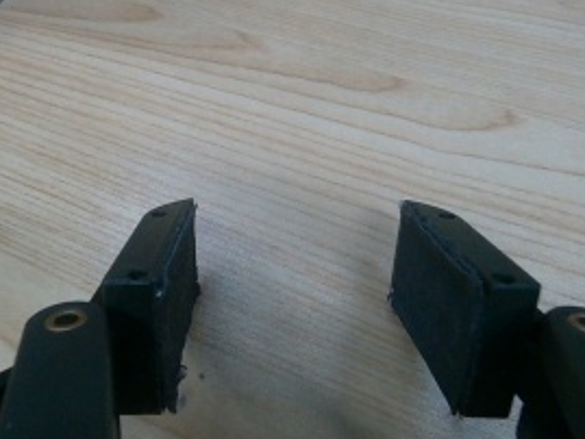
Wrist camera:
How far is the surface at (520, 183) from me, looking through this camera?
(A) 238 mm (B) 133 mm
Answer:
(B)
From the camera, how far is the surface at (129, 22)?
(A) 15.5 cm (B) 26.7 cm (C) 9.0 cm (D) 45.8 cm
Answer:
(A)
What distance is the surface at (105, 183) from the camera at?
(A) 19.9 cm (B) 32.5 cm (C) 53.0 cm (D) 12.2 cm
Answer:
(D)
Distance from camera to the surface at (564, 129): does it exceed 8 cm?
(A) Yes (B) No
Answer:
(A)
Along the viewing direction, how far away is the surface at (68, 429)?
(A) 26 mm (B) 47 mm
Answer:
(B)
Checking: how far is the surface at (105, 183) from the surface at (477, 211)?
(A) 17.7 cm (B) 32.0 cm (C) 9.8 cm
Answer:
(C)
